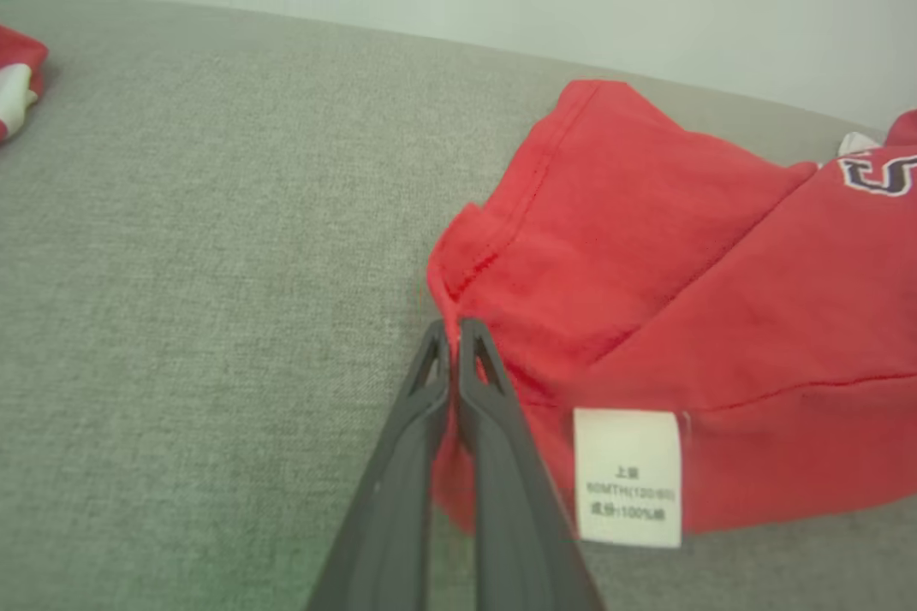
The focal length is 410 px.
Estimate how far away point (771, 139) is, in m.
0.278
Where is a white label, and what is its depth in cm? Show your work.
Pixel: (637, 430)
Edges: (627, 410), (627, 544)
Size in pixels = 544 - 410 = 134 px
Actual size ≈ 3.5 cm
Depth = focal length * actual size / size in pixels = 410 * 3.5 / 134 = 10.7 cm
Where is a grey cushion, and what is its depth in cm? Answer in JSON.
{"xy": [169, 310], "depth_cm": 12.8}
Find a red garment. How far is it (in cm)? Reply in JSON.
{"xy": [724, 288], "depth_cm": 14.1}
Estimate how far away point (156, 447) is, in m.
0.108
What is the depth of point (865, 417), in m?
0.127
